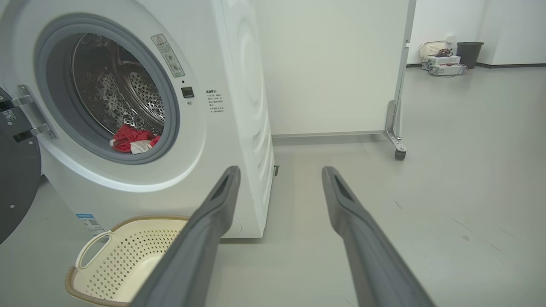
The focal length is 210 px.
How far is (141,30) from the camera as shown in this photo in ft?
1.271

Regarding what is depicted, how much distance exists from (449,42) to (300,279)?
387.4 cm

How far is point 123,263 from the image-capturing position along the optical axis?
1.951 ft

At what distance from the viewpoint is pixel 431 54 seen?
2866 millimetres

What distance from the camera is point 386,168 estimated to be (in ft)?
3.115

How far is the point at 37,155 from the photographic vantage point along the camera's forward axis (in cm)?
49.3

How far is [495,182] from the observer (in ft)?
2.558

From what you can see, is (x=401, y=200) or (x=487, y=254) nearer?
(x=487, y=254)

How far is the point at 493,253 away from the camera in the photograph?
1.775ft

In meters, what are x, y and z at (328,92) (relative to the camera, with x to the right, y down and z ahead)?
(0.282, -0.376, 1.020)

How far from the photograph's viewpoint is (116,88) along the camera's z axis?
776 mm

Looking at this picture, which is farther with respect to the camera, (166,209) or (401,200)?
(401,200)

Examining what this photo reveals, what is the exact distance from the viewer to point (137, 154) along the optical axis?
0.568 metres

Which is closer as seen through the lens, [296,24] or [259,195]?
[259,195]

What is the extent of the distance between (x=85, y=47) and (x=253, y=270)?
0.753 metres

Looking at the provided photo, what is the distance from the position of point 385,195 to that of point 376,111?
1.557 feet

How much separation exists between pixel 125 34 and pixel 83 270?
1.775 ft

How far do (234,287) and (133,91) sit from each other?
790 mm

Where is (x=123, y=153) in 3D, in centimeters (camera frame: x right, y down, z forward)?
(-39.4, -4.0, 55.4)

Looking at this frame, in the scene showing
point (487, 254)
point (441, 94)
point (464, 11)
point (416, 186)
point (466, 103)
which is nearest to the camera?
point (487, 254)

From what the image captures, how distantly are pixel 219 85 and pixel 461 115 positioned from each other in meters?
1.706

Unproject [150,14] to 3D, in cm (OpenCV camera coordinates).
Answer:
(-21.7, -27.9, 36.8)

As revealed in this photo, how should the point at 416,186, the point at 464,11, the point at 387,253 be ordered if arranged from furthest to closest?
the point at 464,11 > the point at 416,186 > the point at 387,253
